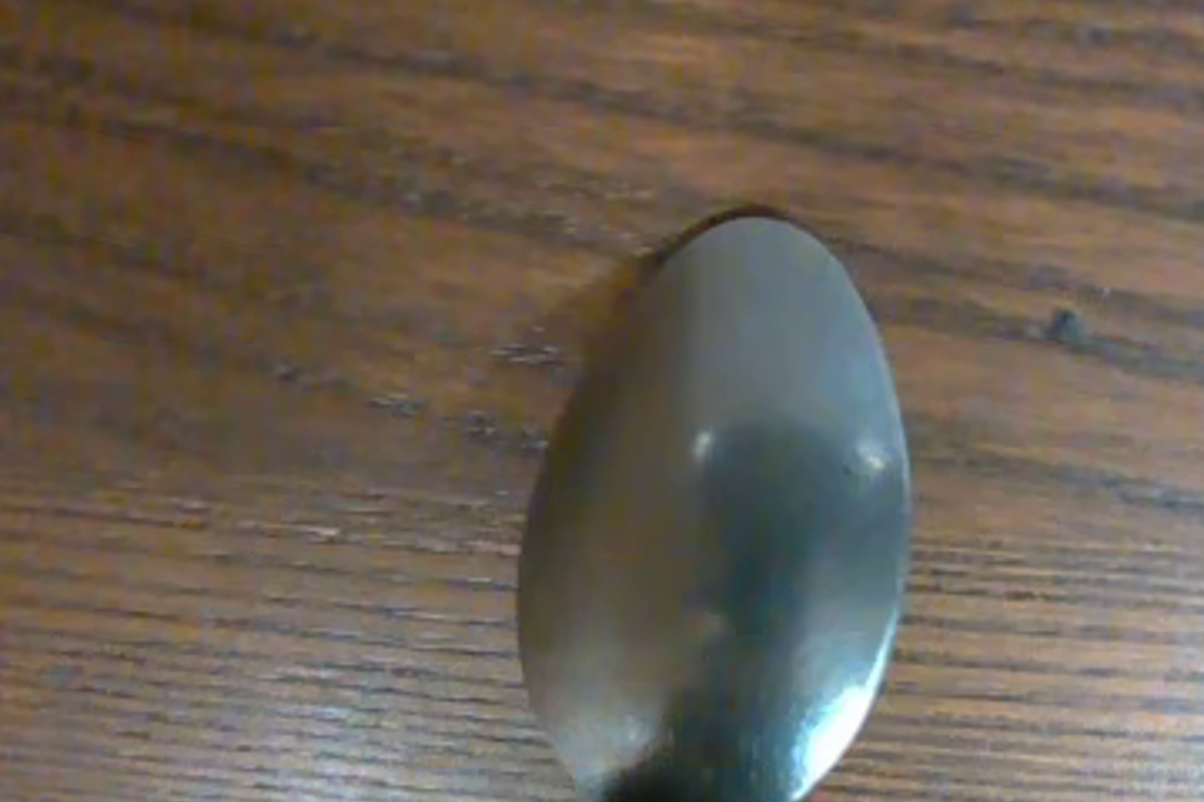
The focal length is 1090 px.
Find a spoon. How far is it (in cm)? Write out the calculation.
Pixel: (724, 509)
Opposite edges: (519, 630), (870, 700)
Apparent span = sqrt((870 - 519)^2 + (700 - 630)^2) = 358 px
Actual span: about 2.9 cm
Distance = focal length * actual span / apparent span = 1090 * 2.9 / 358 = 8.8 cm
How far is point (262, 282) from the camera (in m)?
0.085
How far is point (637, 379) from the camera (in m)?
0.081
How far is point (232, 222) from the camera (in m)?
0.084
